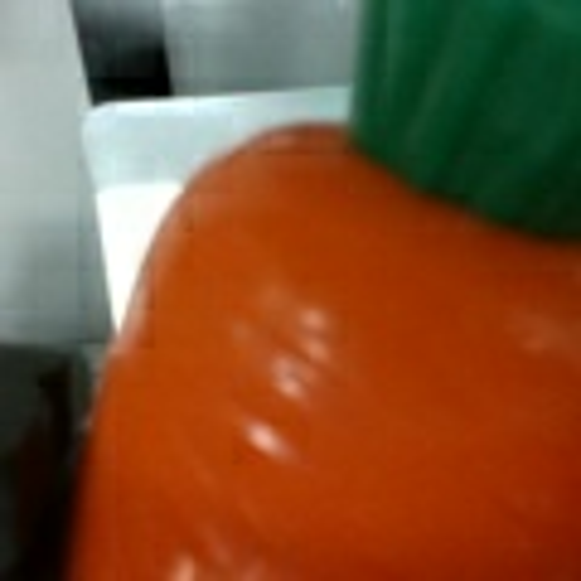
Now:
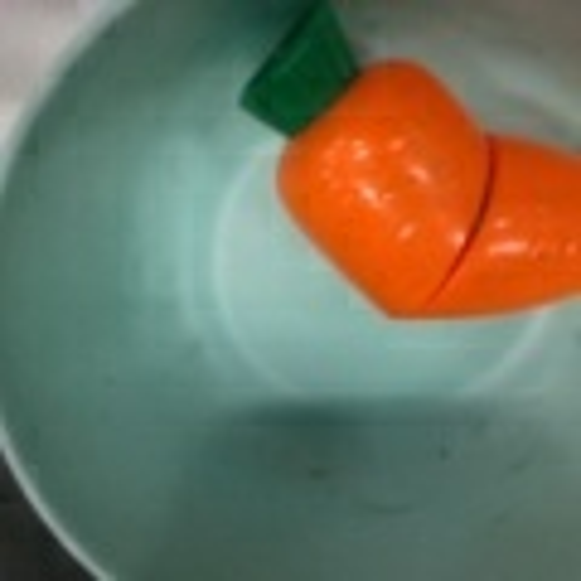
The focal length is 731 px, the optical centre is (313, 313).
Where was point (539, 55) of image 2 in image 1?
out of view
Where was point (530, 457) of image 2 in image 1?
out of view
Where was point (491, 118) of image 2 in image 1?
out of view
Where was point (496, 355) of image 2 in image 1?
out of view
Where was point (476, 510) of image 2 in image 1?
out of view
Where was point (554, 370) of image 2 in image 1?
out of view
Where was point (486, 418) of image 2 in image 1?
out of view
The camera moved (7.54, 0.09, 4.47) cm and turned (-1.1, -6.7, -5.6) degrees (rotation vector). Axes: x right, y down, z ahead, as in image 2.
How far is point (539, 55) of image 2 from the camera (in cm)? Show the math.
Match in image 1: out of view, so can't triangulate
Depth: about 13.0 cm
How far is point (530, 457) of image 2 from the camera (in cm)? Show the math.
Match in image 1: out of view, so can't triangulate
Depth: about 16.5 cm
